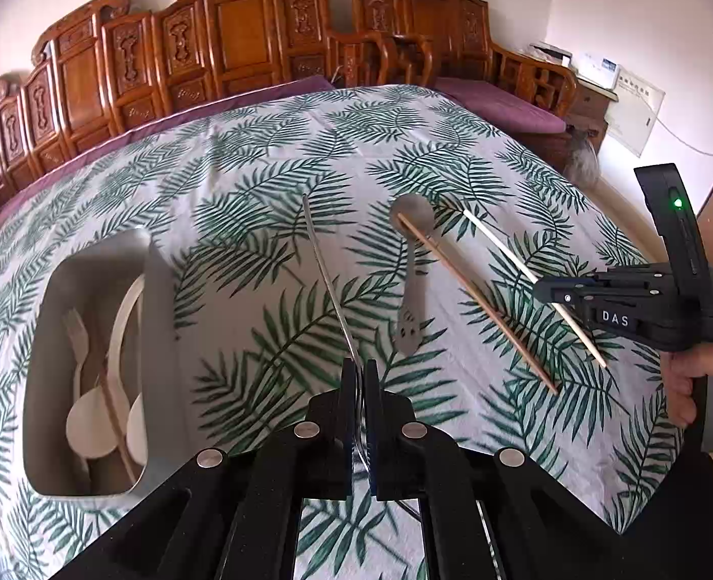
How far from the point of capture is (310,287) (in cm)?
24.5

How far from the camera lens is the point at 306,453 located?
0.074m

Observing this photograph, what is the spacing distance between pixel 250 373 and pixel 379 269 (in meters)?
0.131

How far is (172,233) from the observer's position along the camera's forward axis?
0.288 m

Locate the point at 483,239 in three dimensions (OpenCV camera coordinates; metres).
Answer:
(0.124, -0.049, 0.285)

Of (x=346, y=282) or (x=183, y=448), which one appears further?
(x=346, y=282)

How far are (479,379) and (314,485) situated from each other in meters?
0.161

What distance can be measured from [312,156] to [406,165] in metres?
0.123

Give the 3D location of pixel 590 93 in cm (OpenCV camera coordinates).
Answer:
(111.4, -94.1, 94.5)

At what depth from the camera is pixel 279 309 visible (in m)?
0.231

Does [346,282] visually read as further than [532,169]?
No

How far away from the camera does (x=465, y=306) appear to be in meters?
0.235

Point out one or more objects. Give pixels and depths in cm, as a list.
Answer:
- metal fork (327, 271): 25.6 cm
- grey utensil tray (157, 301): 19.5 cm

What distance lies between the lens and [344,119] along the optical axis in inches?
18.45

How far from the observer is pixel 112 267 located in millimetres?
224

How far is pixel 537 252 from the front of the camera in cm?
27.7

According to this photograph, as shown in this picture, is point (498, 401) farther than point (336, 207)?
No

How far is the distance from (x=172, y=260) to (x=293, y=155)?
215mm
